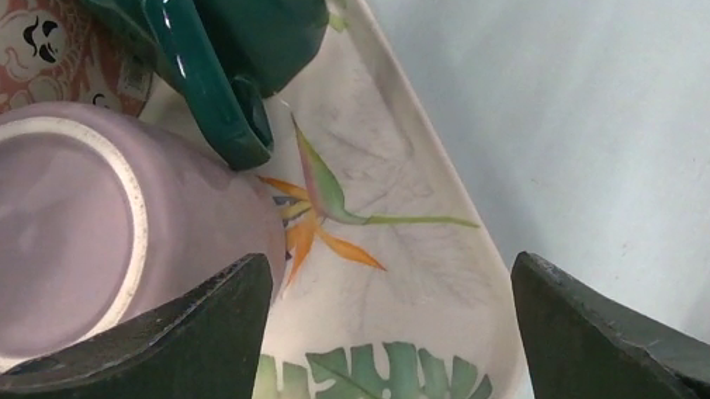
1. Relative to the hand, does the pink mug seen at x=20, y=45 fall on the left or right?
left
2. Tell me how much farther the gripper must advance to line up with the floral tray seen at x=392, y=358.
roughly 0.008 m
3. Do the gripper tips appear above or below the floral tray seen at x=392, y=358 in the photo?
above
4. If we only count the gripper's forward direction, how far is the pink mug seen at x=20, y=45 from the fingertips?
roughly 0.072 m
